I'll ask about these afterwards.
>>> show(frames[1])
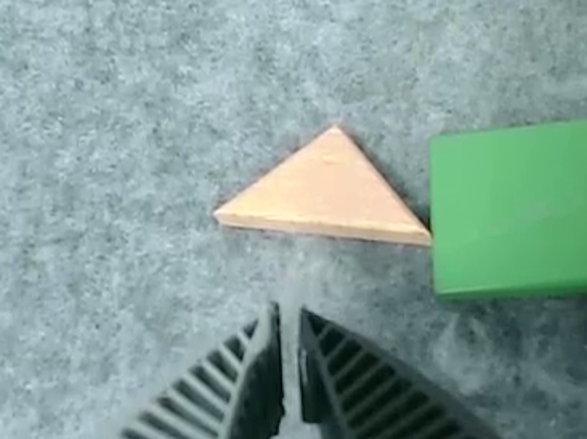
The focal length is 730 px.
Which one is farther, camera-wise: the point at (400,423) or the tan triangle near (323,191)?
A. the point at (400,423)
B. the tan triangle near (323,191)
B
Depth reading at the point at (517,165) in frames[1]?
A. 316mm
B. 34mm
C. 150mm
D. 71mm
C
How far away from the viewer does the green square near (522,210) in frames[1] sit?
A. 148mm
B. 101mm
A
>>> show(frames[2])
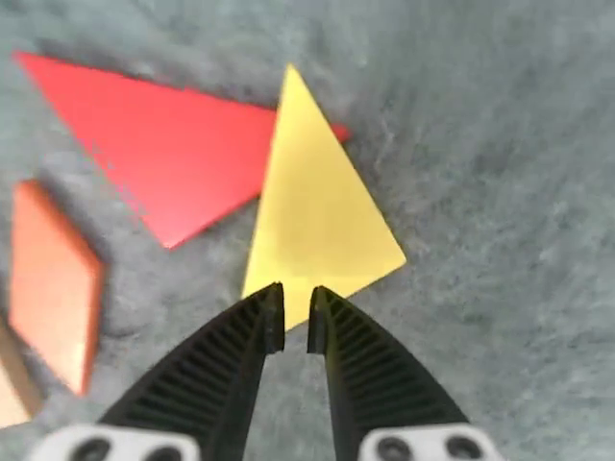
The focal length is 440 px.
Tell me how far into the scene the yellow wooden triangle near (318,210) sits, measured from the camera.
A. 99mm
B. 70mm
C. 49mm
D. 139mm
D
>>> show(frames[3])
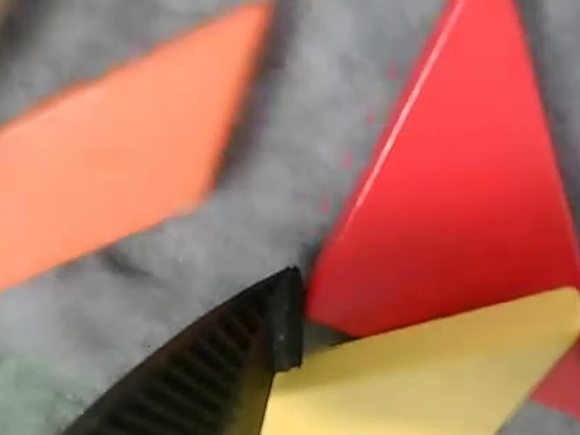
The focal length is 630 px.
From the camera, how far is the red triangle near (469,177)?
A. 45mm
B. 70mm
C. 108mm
C
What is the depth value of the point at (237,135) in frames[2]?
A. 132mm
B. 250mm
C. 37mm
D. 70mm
A
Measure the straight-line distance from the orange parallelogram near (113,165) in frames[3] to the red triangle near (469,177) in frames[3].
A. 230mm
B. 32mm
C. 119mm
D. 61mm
D
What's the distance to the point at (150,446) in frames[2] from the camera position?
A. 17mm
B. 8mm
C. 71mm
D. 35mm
C
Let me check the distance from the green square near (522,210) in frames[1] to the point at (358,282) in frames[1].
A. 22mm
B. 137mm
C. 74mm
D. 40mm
D
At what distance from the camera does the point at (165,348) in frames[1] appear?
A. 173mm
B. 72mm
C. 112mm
A
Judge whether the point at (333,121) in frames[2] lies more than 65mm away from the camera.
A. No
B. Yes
B
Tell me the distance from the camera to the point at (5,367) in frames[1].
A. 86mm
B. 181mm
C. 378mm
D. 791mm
B
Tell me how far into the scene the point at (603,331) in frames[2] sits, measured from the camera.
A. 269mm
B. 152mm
B
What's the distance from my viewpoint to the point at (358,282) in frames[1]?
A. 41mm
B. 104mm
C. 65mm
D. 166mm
D
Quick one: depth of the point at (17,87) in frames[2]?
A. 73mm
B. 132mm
B
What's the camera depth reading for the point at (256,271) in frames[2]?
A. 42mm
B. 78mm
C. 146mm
C
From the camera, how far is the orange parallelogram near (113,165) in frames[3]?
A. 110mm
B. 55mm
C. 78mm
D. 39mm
A
